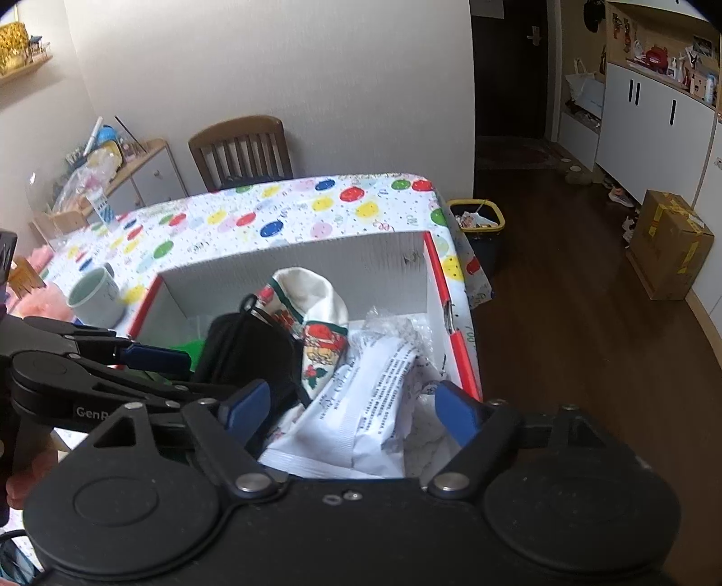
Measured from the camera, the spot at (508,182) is 1957 millimetres away.
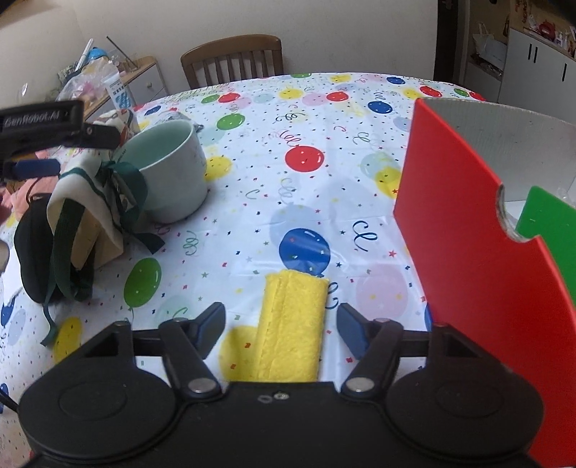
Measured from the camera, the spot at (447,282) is 135 millimetres away.
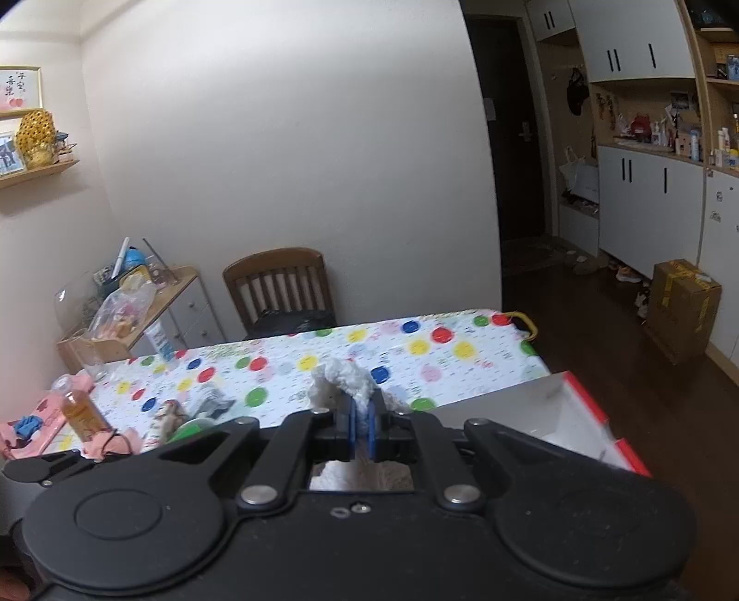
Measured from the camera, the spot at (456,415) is 348 millimetres away.
